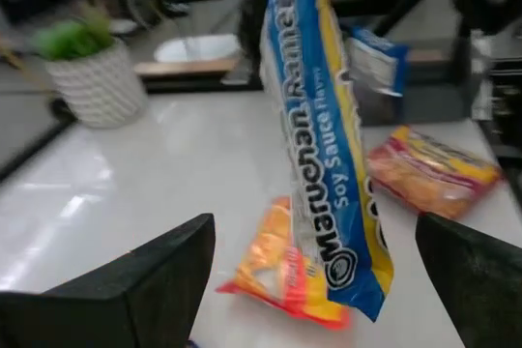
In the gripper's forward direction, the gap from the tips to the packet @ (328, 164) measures 3cm.
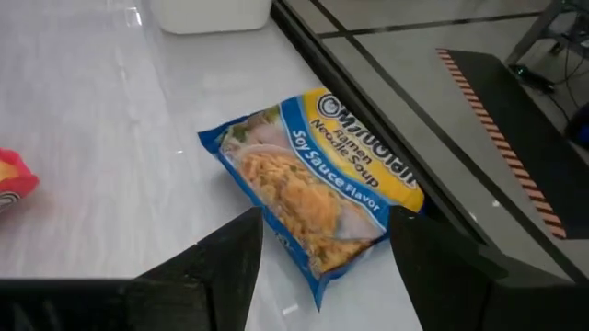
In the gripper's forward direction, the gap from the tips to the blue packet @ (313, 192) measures 7cm.
